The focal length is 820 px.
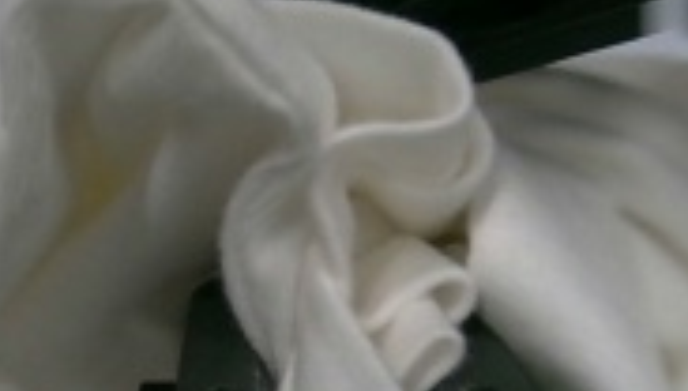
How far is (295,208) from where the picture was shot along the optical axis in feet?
0.293

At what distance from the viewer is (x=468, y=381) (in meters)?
0.082

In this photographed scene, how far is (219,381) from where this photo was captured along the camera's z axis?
0.081 metres

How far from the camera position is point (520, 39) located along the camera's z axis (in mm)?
137

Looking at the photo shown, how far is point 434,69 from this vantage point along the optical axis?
0.093 metres

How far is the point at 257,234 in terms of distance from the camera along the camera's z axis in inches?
3.49
